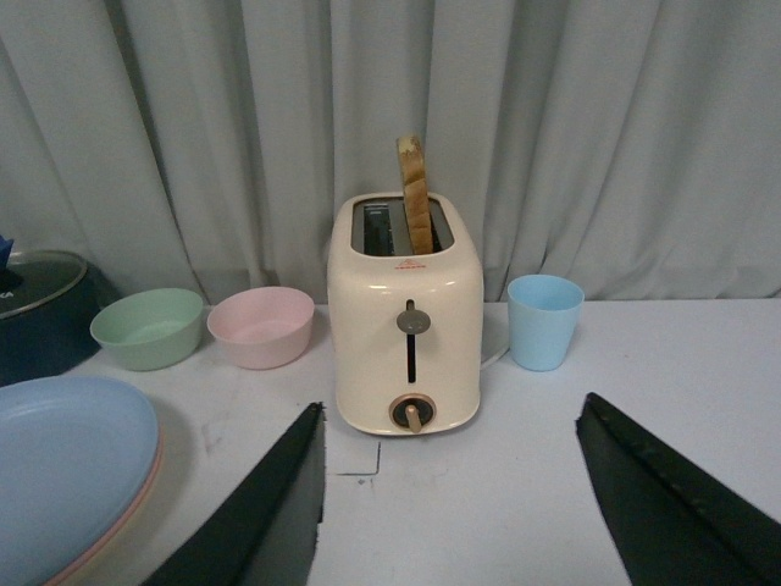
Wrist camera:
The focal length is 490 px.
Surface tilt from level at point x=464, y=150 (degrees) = 84
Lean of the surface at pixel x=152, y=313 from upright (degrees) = 21
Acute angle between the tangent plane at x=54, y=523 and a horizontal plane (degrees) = 3
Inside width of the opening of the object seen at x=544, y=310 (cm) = 7.2
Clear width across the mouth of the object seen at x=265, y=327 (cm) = 11.2
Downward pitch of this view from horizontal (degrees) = 28
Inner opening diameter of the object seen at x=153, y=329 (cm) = 10.9
